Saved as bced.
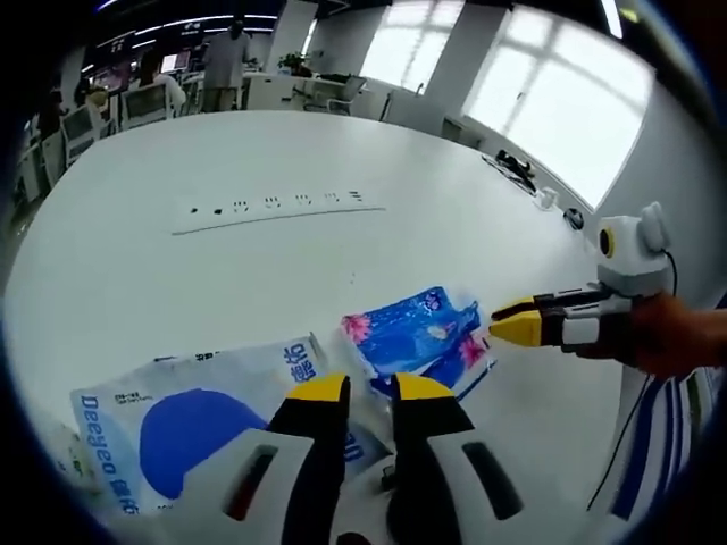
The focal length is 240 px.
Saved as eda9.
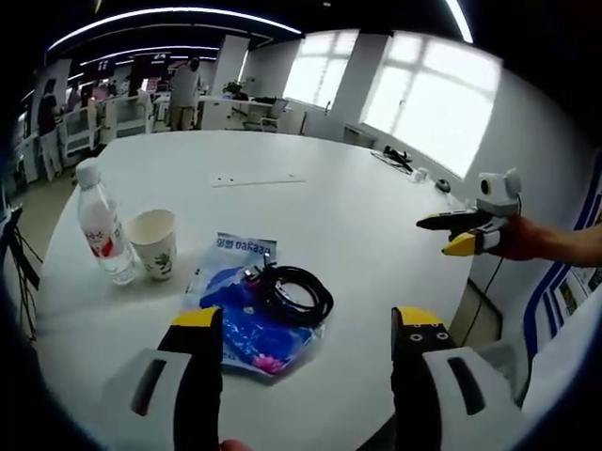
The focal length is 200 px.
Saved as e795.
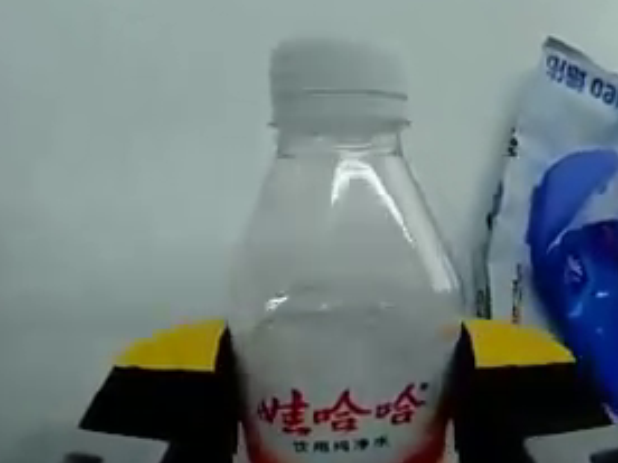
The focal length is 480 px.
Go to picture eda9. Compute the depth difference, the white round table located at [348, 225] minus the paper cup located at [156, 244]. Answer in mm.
302 millimeters.
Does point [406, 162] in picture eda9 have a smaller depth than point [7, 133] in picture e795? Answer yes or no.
No.
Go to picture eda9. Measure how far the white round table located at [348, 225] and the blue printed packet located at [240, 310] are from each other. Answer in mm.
338 millimeters.
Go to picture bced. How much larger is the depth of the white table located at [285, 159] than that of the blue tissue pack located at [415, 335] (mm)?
183 millimeters.
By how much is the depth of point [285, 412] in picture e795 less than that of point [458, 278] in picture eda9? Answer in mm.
344 millimeters.
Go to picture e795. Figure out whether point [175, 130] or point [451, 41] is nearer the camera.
Point [175, 130].
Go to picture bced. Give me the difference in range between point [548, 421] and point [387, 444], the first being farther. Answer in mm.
46 millimeters.
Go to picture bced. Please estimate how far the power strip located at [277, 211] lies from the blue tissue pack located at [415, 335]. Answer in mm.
213 millimeters.
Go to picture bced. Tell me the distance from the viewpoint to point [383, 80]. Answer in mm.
2878 millimeters.
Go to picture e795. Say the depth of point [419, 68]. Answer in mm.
239 millimeters.
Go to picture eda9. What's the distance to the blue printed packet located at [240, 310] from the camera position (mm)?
218 millimeters.
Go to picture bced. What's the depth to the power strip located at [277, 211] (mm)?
275 millimeters.
